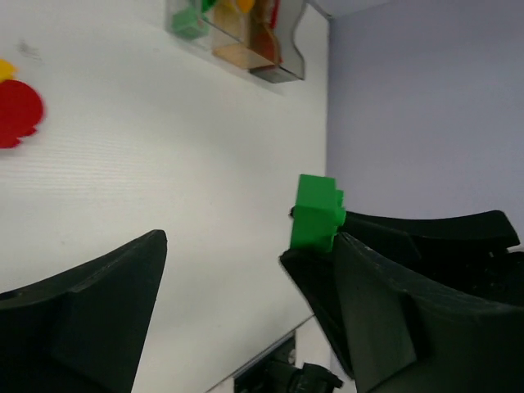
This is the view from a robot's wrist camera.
axial distance tip to the containers at x=238, y=37: 351 millimeters
remaining stroke from the gripper tips to the green lego at x=318, y=213: 6 millimeters
lateral correction for the green lego at x=318, y=213: right
gripper lateral delta to the containers at x=238, y=37: 23 millimeters left
